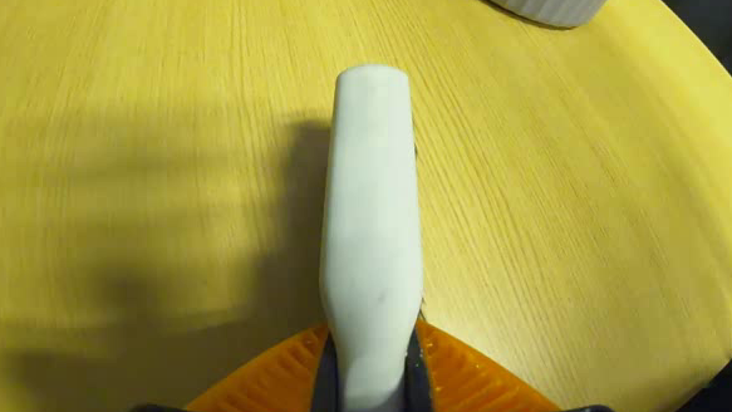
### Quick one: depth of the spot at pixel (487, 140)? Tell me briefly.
The distance between the lens and the spot at pixel (487, 140) is 9.7 inches.

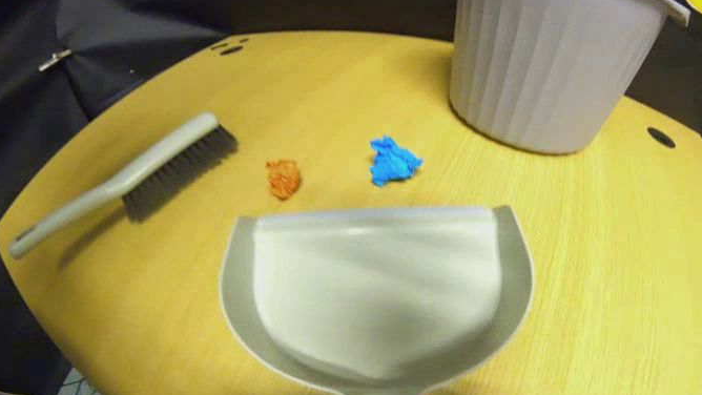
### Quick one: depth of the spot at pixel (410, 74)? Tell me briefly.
The distance between the lens and the spot at pixel (410, 74) is 18.5 inches.

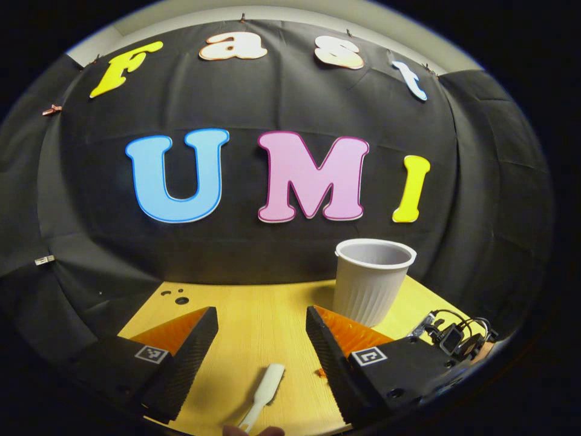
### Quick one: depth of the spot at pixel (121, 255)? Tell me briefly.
The distance between the lens and the spot at pixel (121, 255) is 20.2 inches.

